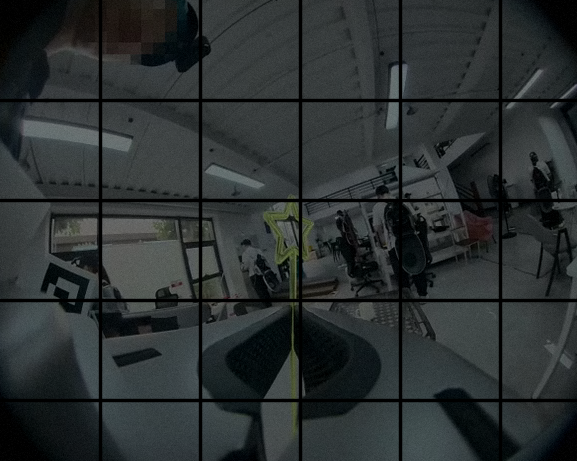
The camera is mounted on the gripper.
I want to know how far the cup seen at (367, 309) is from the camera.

The camera sees the cup seen at (367, 309) at a depth of 2.4 ft.

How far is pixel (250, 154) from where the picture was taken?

The camera is separated from pixel (250, 154) by 7.2 ft.

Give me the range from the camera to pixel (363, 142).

Pixel (363, 142) sits 8.5 ft from the camera.

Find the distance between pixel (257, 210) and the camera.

From the viewpoint of this photo, pixel (257, 210) is 14.7 ft away.

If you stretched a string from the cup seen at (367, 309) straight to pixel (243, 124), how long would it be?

The straight-line distance between the cup seen at (367, 309) and pixel (243, 124) is 7.4 ft.

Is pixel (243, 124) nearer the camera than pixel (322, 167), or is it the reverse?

Looking at pixel (243, 124) and pixel (322, 167), the camera sits closer to pixel (243, 124).

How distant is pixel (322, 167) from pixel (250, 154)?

Measured point to point, pixel (250, 154) and pixel (322, 167) are 6.0 ft apart.

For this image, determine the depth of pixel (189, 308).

In camera coordinates, pixel (189, 308) has a depth of 0.5 ft.

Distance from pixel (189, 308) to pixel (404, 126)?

The direct distance between pixel (404, 126) and pixel (189, 308) works out to 12.3 ft.

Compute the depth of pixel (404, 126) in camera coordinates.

The estimated depth of pixel (404, 126) from the camera is 6.9 ft.

